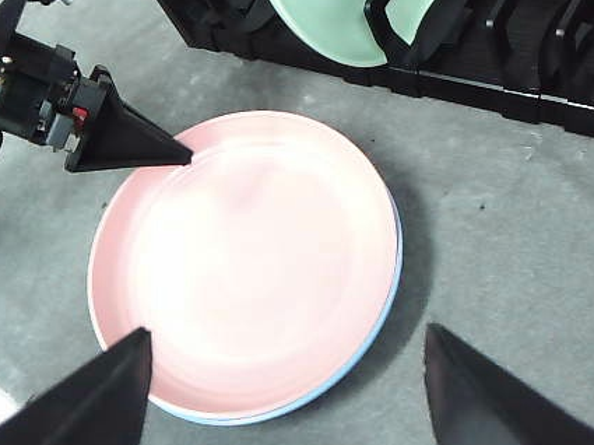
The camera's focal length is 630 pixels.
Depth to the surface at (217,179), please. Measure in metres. roughly 0.460 metres
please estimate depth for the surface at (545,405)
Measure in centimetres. roughly 9.1 centimetres
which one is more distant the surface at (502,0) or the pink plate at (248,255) the pink plate at (248,255)
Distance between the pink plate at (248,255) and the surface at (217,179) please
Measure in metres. roughly 0.067 metres
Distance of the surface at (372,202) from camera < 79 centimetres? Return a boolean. true
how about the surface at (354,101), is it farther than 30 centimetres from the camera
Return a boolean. true
